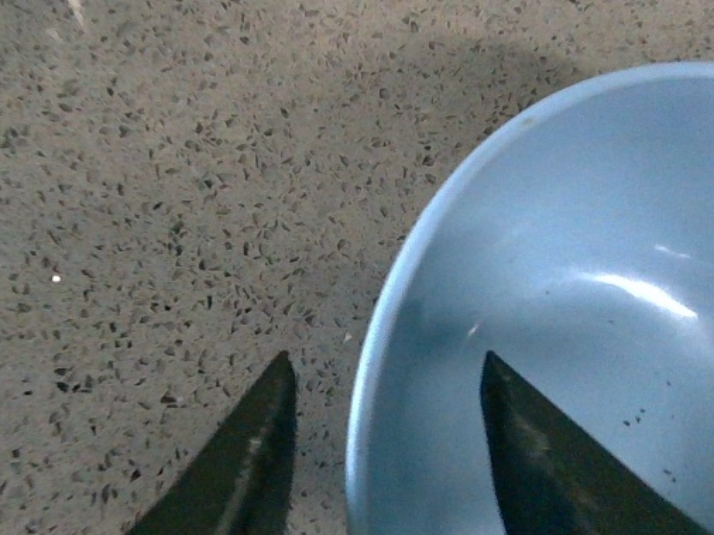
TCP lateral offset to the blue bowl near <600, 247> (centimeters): right 5.2
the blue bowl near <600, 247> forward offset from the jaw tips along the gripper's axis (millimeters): 32
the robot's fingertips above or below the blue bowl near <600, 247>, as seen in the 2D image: below
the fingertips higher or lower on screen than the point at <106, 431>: higher
